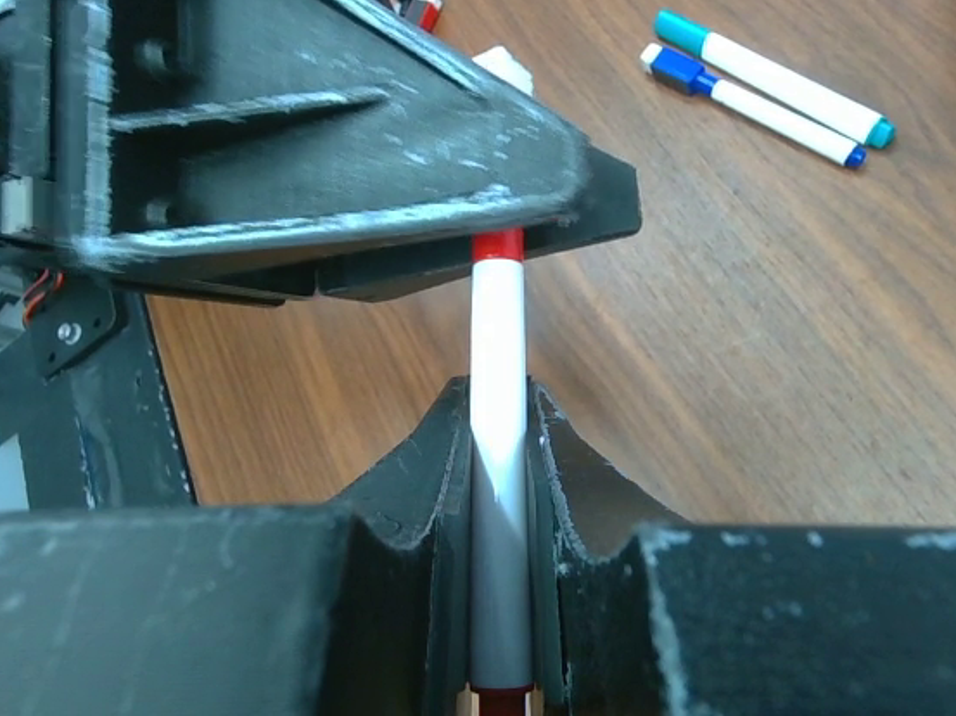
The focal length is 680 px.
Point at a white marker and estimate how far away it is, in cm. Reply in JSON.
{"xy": [856, 120], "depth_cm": 27.6}
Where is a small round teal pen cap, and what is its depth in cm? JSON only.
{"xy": [675, 28], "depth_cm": 32.1}
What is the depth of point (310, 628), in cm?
3.7
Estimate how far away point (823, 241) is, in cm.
27.8
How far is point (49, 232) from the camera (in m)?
0.116
